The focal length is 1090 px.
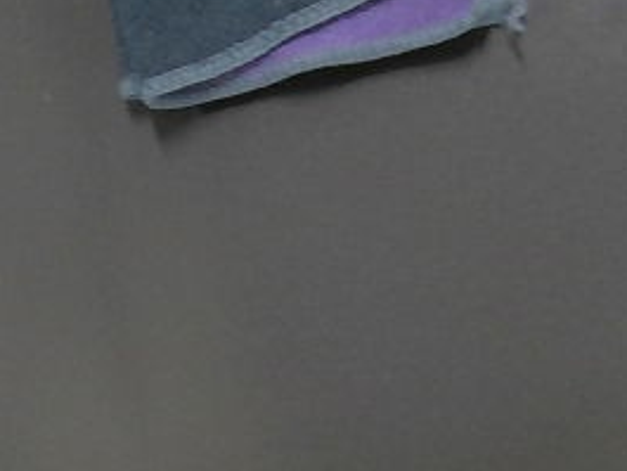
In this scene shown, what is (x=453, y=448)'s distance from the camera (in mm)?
306

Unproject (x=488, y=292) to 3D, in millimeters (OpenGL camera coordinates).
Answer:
(50, -16, -310)

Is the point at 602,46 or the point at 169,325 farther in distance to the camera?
the point at 169,325

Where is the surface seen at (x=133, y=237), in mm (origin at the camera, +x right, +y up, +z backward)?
(-55, -1, -340)

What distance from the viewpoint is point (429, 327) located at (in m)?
0.31

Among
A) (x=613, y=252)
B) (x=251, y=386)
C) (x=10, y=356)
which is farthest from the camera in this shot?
(x=10, y=356)

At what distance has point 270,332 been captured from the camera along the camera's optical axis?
0.33 metres

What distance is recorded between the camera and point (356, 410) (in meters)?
0.32

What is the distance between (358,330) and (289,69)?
7.9 cm

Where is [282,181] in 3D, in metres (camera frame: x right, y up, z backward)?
(-0.009, 0.016, -0.331)

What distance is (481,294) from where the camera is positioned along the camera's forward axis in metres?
0.31

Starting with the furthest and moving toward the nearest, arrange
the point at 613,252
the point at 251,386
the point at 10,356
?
the point at 10,356, the point at 251,386, the point at 613,252

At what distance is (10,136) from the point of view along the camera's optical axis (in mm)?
357

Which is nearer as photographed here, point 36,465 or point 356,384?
point 356,384

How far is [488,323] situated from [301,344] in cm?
5.5

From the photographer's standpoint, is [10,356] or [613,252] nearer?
[613,252]

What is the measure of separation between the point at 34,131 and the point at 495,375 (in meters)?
0.17

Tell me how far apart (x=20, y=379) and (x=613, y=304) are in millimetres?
183

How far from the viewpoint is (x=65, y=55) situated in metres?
0.36

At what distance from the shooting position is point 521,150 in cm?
31.4

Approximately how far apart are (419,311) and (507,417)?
0.04 m

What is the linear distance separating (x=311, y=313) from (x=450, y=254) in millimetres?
45

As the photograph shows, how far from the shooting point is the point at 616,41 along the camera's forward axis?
311 millimetres
